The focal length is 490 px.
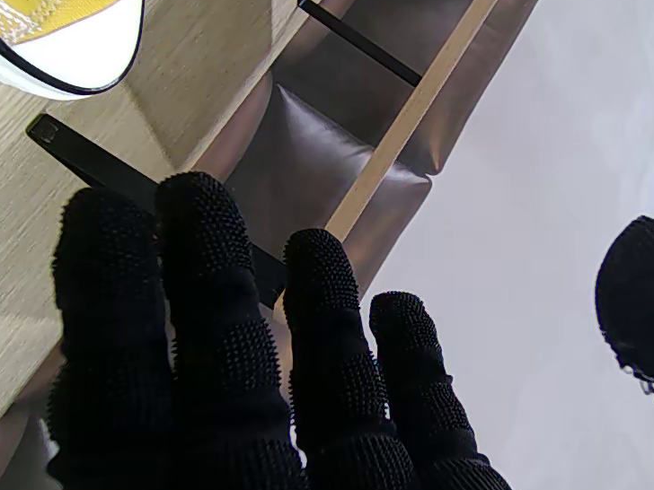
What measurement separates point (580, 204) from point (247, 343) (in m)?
0.528

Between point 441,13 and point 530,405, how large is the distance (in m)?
0.430

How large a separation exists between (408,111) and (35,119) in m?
0.199

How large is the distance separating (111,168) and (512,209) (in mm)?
402

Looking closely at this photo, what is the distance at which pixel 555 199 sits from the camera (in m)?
0.521

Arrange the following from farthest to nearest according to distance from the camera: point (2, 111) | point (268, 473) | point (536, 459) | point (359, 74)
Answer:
point (359, 74), point (536, 459), point (2, 111), point (268, 473)

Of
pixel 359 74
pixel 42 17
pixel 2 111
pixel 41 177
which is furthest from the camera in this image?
pixel 359 74

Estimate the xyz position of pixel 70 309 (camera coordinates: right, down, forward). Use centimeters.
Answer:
(-4.0, 1.0, 7.8)

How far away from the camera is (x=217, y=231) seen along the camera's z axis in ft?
0.289

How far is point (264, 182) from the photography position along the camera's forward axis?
514mm

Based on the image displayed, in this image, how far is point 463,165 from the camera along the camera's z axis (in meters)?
0.526

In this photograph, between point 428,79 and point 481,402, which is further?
point 481,402

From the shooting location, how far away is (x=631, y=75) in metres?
0.569

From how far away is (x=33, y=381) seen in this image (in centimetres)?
44.2

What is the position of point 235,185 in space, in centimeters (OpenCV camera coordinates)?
(-9.3, -6.1, 51.2)

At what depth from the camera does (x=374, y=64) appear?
53.8 centimetres

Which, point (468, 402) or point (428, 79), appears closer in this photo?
point (428, 79)

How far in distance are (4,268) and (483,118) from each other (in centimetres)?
46.6

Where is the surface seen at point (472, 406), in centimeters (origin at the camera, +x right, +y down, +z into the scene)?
(14.1, 15.6, 46.6)

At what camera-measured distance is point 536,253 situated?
505 mm

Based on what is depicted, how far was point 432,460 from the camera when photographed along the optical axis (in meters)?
0.100

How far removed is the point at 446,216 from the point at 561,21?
289 mm

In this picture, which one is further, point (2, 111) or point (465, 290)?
point (465, 290)
